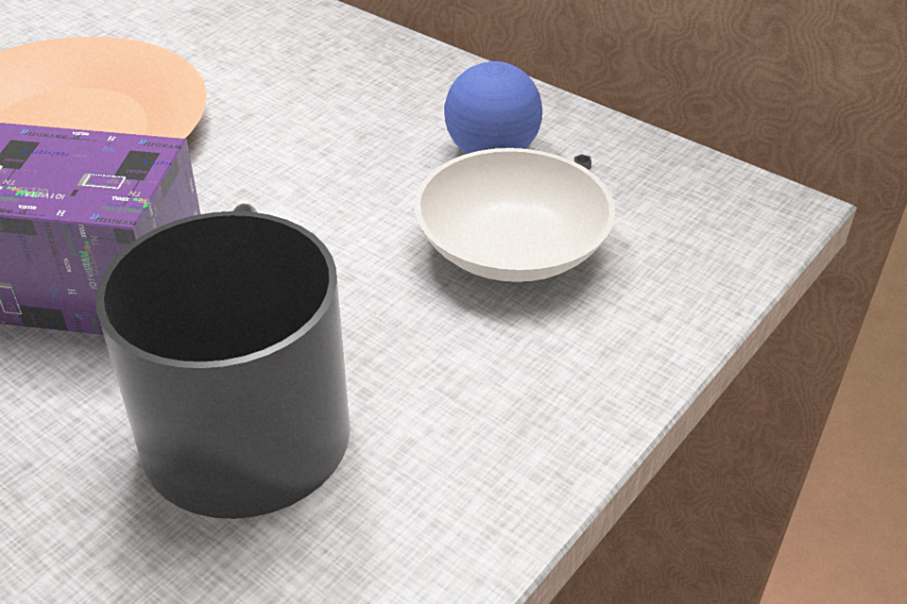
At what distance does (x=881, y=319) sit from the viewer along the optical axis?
5.836 ft

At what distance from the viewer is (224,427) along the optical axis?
0.40 metres

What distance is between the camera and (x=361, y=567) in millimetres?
417

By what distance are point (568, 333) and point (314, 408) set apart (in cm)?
15.2

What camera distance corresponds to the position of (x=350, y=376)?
0.49 metres

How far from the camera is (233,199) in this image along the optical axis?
59.4 cm

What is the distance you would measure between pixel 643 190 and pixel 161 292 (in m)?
0.29

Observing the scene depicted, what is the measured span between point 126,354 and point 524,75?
11.96 inches

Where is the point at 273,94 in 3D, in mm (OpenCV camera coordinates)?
(-115, -132, 676)

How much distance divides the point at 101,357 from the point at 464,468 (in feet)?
0.60

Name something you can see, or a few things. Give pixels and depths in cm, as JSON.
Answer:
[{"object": "mug", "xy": [237, 407], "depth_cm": 39.0}]

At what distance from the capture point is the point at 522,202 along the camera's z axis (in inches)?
22.98

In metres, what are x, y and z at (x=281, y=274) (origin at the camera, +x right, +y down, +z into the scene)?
(-0.074, -0.012, 0.456)

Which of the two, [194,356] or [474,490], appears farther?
[194,356]

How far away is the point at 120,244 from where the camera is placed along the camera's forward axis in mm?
470

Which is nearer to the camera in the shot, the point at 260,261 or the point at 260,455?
the point at 260,455

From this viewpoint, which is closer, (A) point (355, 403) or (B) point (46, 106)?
(A) point (355, 403)

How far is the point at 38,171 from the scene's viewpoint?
49.3 cm
